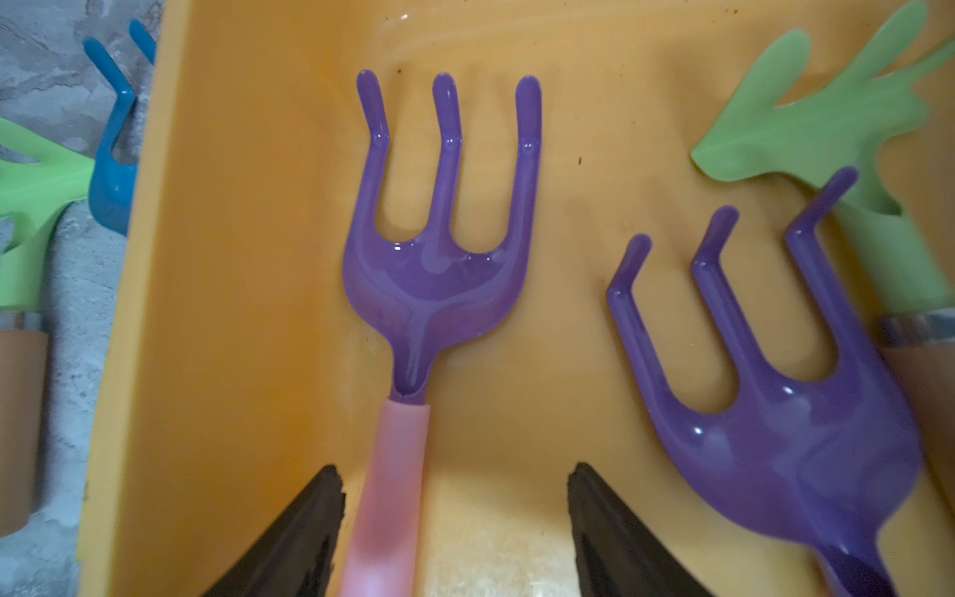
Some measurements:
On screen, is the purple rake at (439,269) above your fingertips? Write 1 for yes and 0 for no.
1.
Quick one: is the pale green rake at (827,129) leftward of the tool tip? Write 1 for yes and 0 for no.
0
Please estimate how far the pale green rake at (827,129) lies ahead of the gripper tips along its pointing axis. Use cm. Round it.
Close to 6 centimetres.
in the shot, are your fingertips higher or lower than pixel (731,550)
The fingertips are higher in the shot.
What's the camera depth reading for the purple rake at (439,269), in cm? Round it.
12 centimetres.
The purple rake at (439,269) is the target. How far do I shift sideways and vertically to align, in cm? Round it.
Shift 1 centimetre left and 4 centimetres up.
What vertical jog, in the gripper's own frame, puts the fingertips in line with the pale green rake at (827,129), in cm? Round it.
8 centimetres up in the wrist view.
